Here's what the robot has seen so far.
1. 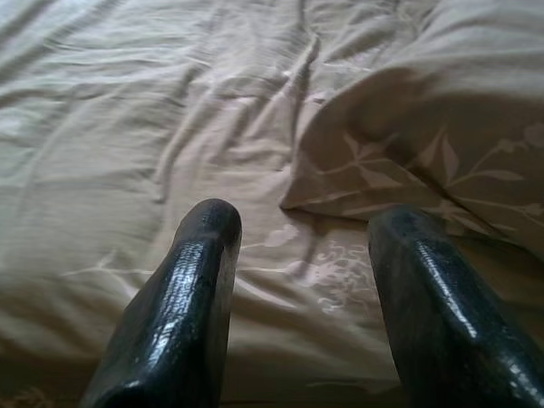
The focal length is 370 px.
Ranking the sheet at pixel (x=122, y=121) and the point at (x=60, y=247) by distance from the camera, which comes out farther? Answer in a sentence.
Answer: I'd go with the sheet at pixel (x=122, y=121).
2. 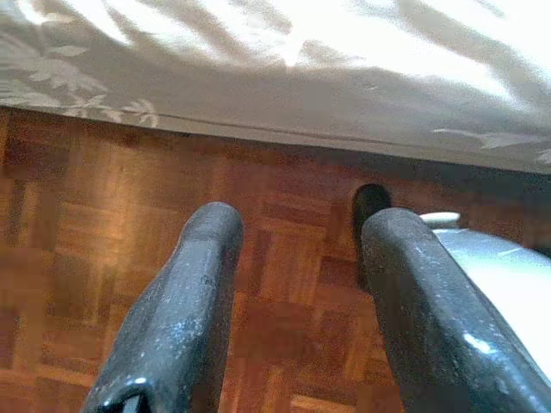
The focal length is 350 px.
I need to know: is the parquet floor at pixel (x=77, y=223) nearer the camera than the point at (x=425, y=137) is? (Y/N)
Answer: N.
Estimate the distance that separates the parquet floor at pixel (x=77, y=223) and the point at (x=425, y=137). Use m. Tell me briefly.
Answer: Approximately 0.668 metres.
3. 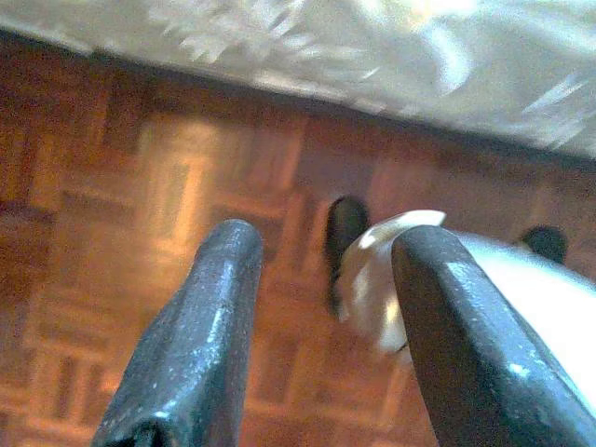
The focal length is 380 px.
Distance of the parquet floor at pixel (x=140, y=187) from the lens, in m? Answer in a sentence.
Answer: I'd estimate 0.679 metres.
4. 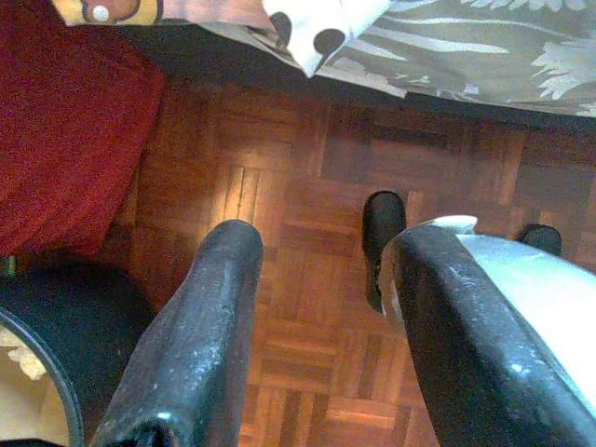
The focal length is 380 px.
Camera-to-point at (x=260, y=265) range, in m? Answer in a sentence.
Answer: The depth is 0.095 metres.
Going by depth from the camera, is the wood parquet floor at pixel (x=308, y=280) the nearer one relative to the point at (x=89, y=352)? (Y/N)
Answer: N.
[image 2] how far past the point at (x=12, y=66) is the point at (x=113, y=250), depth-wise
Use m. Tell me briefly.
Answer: 0.386 metres.
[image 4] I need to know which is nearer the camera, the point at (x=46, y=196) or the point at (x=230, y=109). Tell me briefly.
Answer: Should be the point at (x=46, y=196).
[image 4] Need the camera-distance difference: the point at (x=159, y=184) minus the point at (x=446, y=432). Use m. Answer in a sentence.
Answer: It's 0.580 metres farther away.
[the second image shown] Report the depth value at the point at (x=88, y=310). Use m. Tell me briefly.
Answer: Estimated at 0.711 metres.
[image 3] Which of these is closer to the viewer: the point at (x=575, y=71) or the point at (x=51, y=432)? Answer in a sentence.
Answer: That's the point at (x=575, y=71).
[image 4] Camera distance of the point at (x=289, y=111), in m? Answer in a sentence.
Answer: The point at (x=289, y=111) sits about 0.623 metres away.
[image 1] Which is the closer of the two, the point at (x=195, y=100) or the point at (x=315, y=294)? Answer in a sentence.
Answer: I'd say the point at (x=315, y=294).
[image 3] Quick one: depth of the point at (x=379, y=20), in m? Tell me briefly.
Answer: Roughly 0.237 metres from the viewpoint.
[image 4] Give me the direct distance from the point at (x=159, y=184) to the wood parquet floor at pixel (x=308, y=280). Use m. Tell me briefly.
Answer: About 0.305 metres, straight-line.
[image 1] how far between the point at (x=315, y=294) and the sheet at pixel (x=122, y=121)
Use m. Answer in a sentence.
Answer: It comes to 0.288 metres.
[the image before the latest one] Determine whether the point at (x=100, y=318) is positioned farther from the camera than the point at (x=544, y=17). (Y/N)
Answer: Y.
